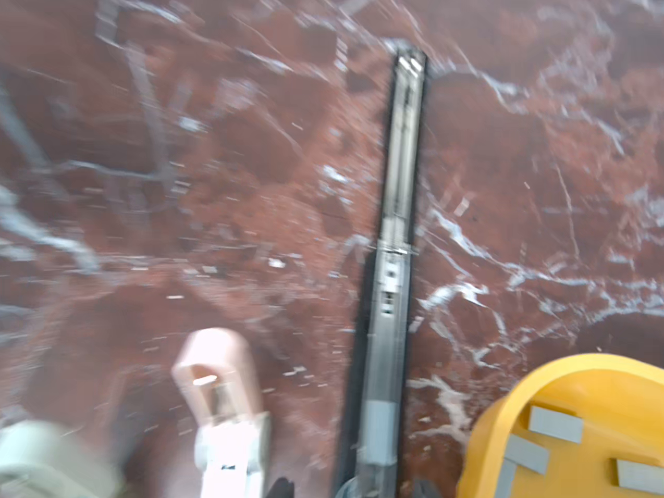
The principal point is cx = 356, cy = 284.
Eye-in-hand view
From the gripper's fingertips, what is the position of the grey staple strip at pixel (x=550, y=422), in inches? Axes: x right, y down, z forward.
Answer:
(4.3, 0.6, 3.7)
